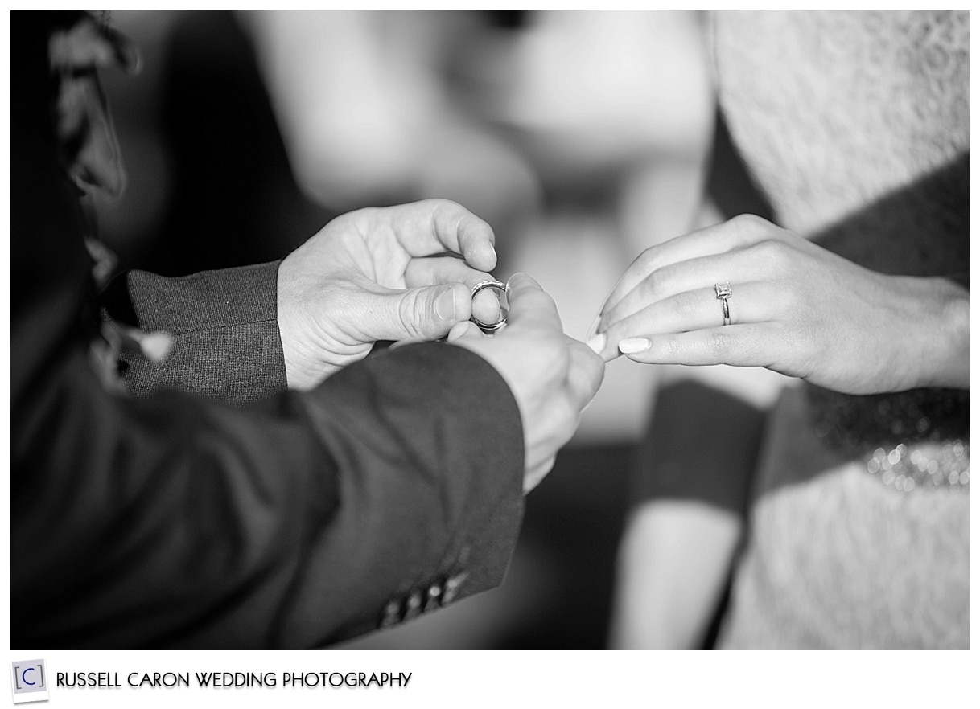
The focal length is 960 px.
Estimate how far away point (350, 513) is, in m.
0.509
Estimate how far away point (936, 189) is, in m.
0.742
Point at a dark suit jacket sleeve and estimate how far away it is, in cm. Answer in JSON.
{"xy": [234, 477], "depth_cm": 50.0}
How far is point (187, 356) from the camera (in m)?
0.676
